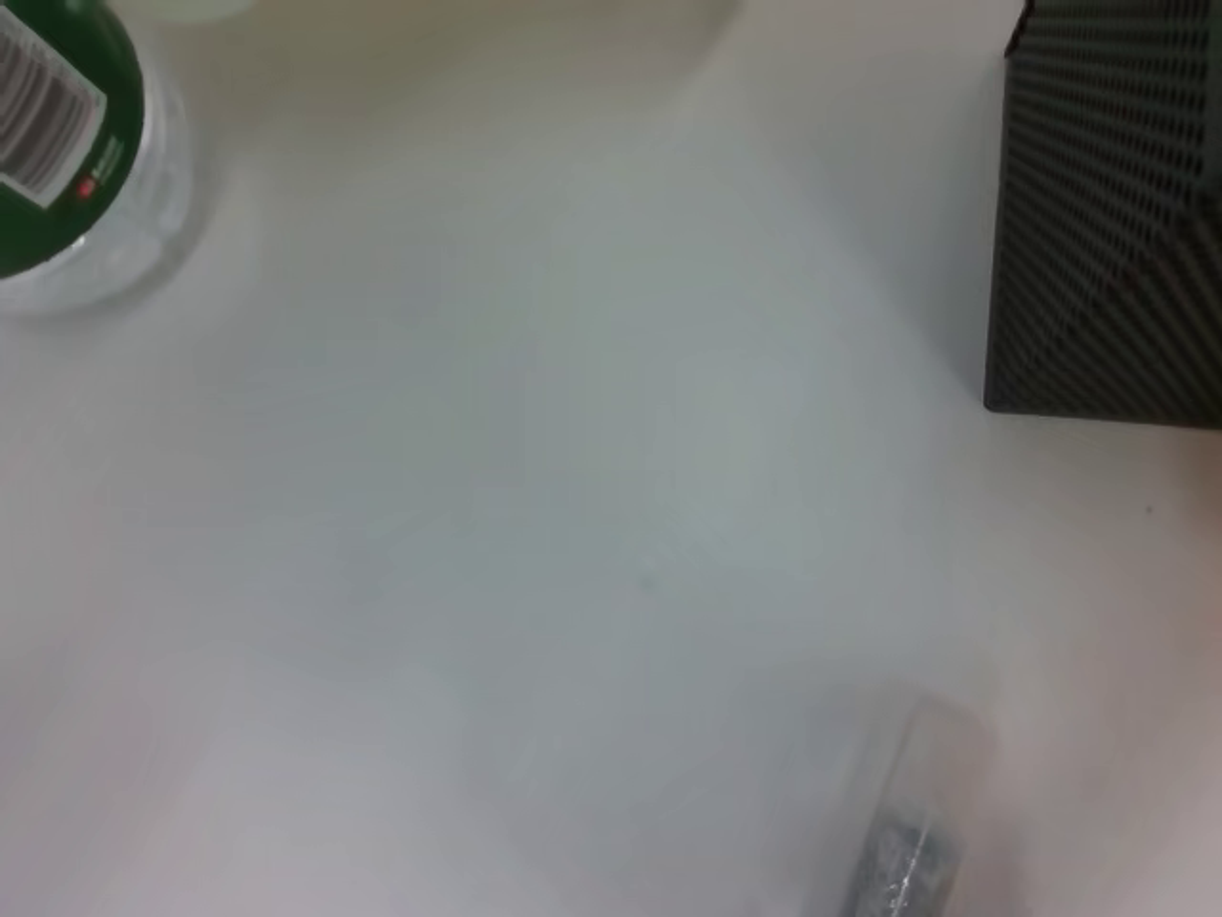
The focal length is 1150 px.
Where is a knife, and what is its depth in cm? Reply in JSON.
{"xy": [913, 826], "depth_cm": 19.5}
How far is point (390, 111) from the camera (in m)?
0.223
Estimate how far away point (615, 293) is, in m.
0.214
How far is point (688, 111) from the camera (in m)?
0.218
